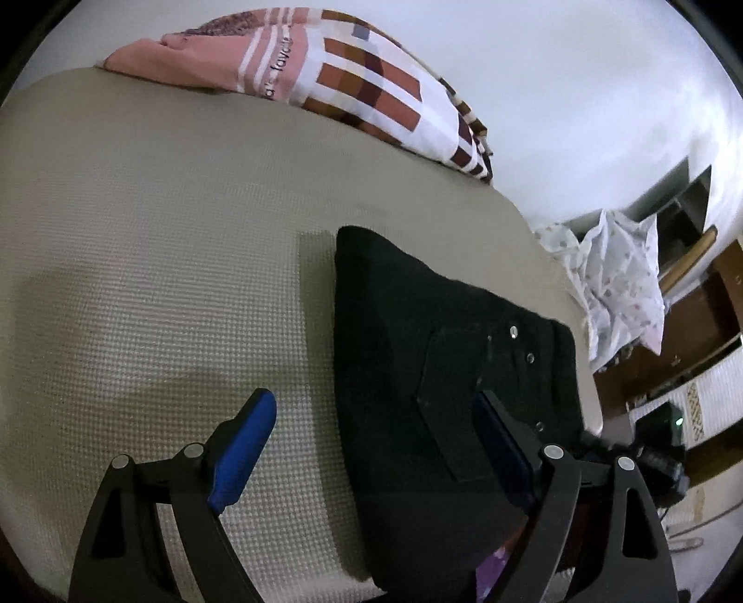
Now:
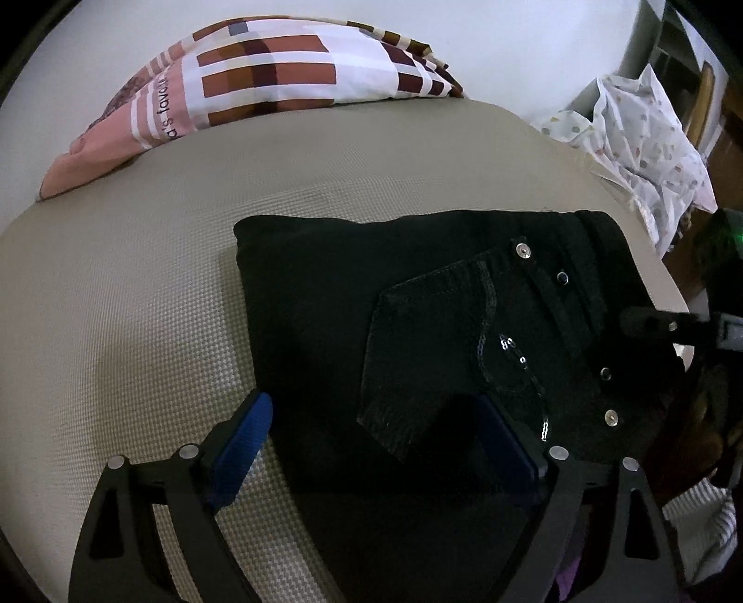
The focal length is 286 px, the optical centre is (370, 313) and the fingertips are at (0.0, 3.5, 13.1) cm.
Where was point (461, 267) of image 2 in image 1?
[479, 328]
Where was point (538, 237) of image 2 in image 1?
[525, 327]
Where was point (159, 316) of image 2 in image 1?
[237, 273]
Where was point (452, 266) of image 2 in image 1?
[475, 326]
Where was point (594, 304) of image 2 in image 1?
[544, 382]
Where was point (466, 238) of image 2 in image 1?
[486, 310]
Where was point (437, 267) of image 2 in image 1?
[467, 323]
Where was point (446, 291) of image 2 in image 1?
[468, 341]
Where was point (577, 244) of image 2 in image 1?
[545, 340]
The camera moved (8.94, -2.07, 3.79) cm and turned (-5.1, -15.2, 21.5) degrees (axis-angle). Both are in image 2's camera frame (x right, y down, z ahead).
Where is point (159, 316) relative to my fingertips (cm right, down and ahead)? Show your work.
Match in image 1: (237, 273)
Lens distortion: too large to triangulate
Depth ≈ 15.1 cm
Right of the camera ≈ -13.9 cm
Down from the camera ≈ 0.2 cm
Offset = (right, down, depth) − fingertips = (-13.9, 0.2, 15.1) − (0.0, 3.5, 13.1) = (-13.9, -3.3, 2.0) cm
Would the fingertips close on that exact spot? no
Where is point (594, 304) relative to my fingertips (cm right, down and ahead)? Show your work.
Match in image 1: (544, 382)
Lens distortion: too large to triangulate
Depth ≈ 13.7 cm
Right of the camera ≈ 13.8 cm
Down from the camera ≈ -0.6 cm
Offset = (right, down, depth) − fingertips = (13.8, -0.6, 13.7) − (0.0, 3.5, 13.1) = (13.8, -4.1, 0.6) cm
Would the fingertips close on that exact spot? no
